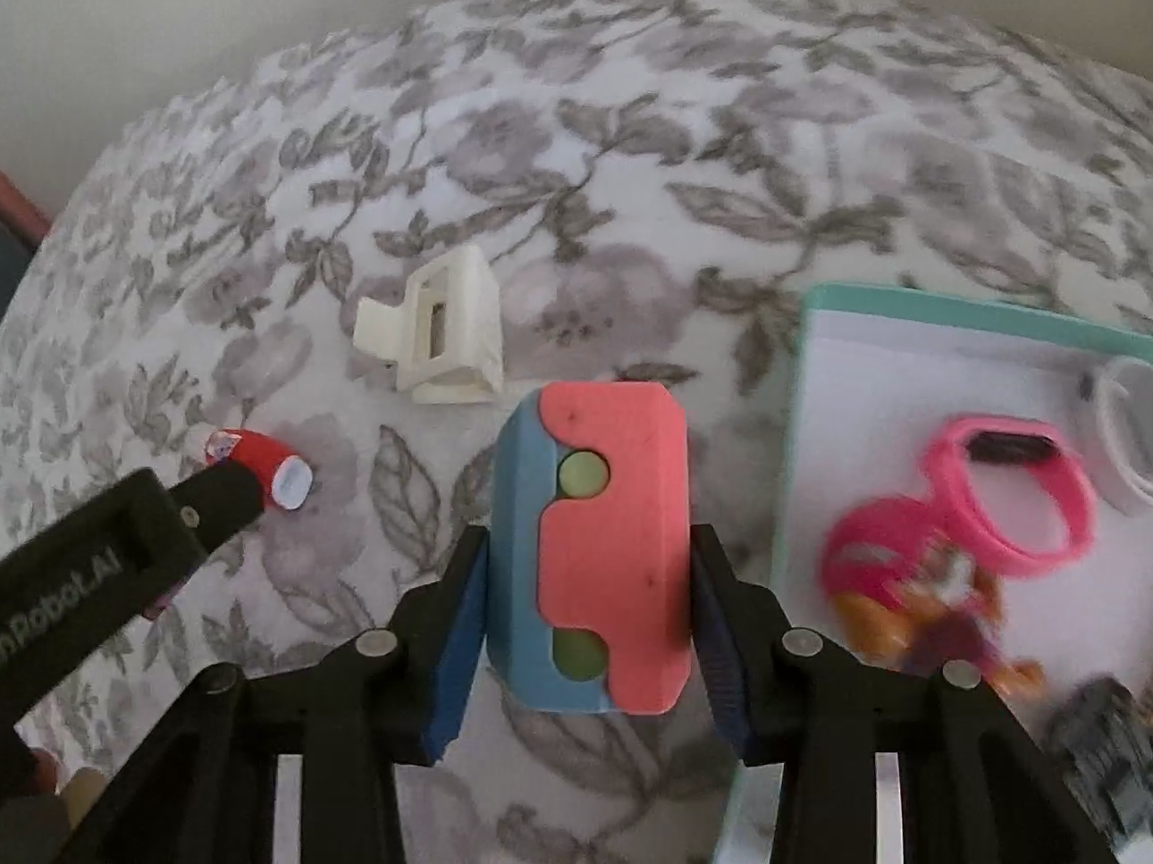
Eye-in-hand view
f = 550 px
### How much jaw opening does the coral-and-blue block located at (594, 544) require? I need it in centimeters. No need to be exact. Just the number.
4

### How far does the coral-and-blue block located at (594, 544) sit from the teal-rimmed tray located at (1019, 316)? I need it in centimeters. No need to be exact. Just the number.
15

### Of the two, the coral-and-blue block located at (594, 544) and the pink wristband located at (1010, 495), which one is farther back?
pink wristband

